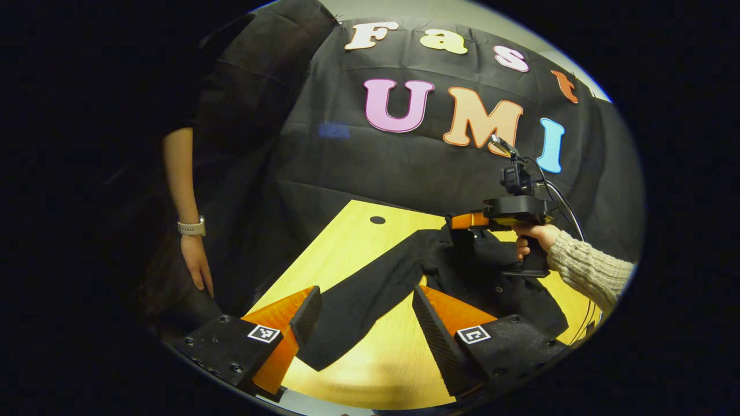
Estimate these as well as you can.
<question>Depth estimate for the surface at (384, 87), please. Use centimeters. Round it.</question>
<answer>65 cm.</answer>
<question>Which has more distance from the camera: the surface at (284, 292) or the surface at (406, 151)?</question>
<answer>The surface at (406, 151).</answer>
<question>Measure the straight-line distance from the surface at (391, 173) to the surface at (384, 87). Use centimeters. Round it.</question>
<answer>47 cm.</answer>
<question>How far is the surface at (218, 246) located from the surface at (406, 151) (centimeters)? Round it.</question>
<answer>85 cm.</answer>
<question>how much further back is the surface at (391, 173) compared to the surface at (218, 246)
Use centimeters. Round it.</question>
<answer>32 cm.</answer>
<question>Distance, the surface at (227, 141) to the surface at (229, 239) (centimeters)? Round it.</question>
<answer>40 cm.</answer>
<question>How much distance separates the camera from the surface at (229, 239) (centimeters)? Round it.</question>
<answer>52 cm.</answer>
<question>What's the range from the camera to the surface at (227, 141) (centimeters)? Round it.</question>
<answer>44 cm.</answer>
